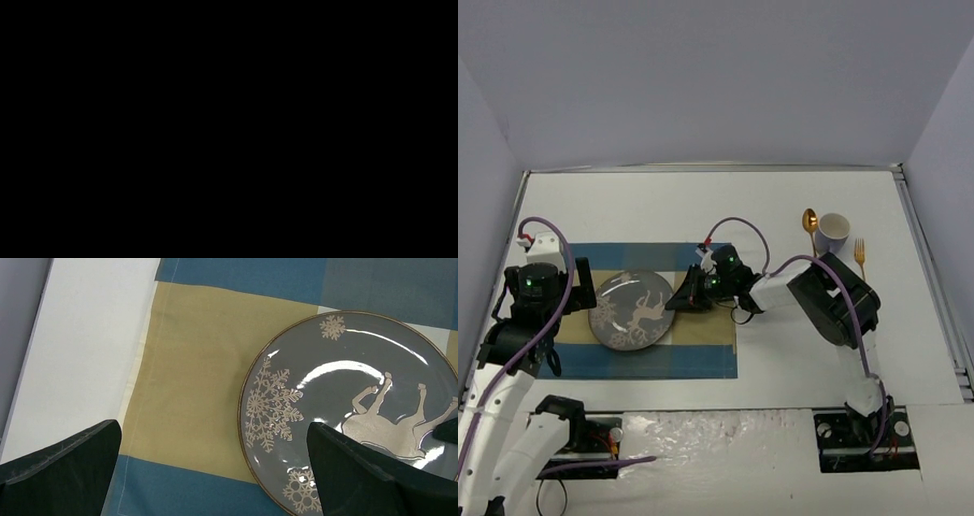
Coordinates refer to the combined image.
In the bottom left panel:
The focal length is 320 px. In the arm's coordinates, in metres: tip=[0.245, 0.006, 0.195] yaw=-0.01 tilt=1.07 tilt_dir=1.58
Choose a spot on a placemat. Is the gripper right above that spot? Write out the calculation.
Placemat: pixel (197, 378)
Spot straight below the gripper: (226, 439)
Offset right in the image ≈ -0.031 m
Offset up in the image ≈ 0.063 m
Image right, in the arm's axes = (cos(yaw), sin(yaw)) = (cos(-0.01), sin(-0.01)) = (1.000, -0.010)
Image up, in the arm's axes = (-sin(yaw), cos(yaw)) = (0.010, 1.000)
Move = offset right · image right + offset up · image up = -0.031 · (1.000, -0.010) + 0.063 · (0.010, 1.000) = (-0.030, 0.063) m
Goal = tip + move = (0.245, 0.006) + (-0.030, 0.063) = (0.215, 0.069) m
Length of the move = √((-0.030)² + 0.063²) = 0.070 m
Lined up (within 0.02 m)? 0.070 ≥ 0.02, so no
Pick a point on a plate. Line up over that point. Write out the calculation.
Plate: pixel (350, 395)
Spot straight below the gripper: (226, 439)
Offset right in the image ≈ 0.126 m
Offset up in the image ≈ 0.043 m
Image right, in the arm's axes = (cos(yaw), sin(yaw)) = (cos(-0.01), sin(-0.01)) = (1.000, -0.010)
Image up, in the arm's axes = (-sin(yaw), cos(yaw)) = (0.010, 1.000)
Move = offset right · image right + offset up · image up = 0.126 · (1.000, -0.010) + 0.043 · (0.010, 1.000) = (0.126, 0.042) m
Goal = tip + move = (0.245, 0.006) + (0.126, 0.042) = (0.371, 0.048) m
Length of the move = √(0.126² + 0.042²) = 0.133 m
Lined up before the move (within 0.02 m)? 0.133 ≥ 0.02, so no
